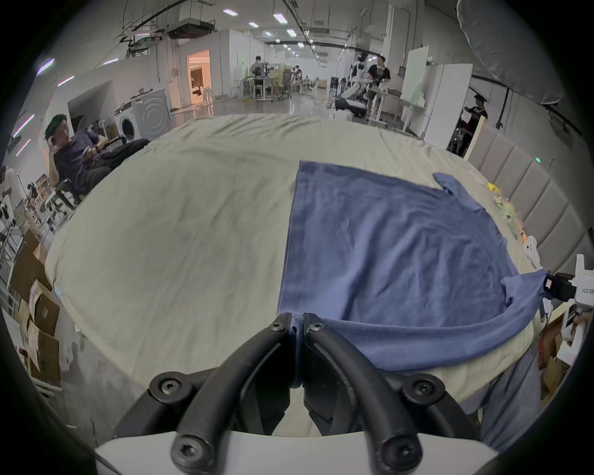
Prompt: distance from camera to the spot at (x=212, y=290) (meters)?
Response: Depth: 0.198 meters.

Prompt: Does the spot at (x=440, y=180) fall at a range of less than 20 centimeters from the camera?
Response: No.

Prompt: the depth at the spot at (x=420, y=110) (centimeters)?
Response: The spot at (x=420, y=110) sits about 243.7 centimeters away.

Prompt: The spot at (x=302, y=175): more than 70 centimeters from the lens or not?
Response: No.

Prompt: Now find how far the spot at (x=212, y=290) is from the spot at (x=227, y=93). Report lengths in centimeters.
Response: I get 735.8 centimeters.

